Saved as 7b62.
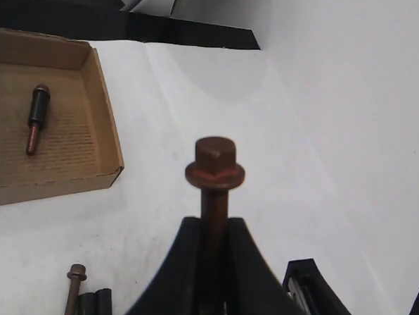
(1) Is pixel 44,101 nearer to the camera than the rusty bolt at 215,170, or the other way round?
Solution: rusty bolt at 215,170
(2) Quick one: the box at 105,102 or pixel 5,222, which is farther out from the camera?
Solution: box at 105,102
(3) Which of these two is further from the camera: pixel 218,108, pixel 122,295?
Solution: pixel 218,108
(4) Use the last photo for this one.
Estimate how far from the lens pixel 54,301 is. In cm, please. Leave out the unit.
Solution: 30.8
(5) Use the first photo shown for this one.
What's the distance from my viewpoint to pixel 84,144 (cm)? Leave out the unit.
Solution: 36.8
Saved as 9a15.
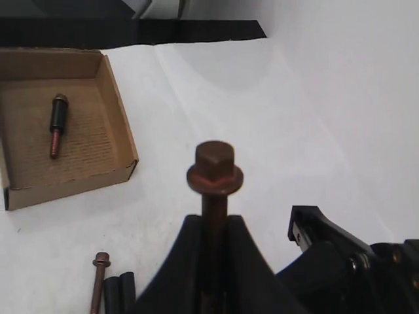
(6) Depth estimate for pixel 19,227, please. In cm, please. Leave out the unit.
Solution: 30.6
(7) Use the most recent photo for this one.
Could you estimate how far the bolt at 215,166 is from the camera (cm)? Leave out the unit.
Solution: 9.6
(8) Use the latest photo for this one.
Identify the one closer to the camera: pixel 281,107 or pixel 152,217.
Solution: pixel 152,217
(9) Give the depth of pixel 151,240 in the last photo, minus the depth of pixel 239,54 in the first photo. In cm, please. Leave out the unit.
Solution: -23.1
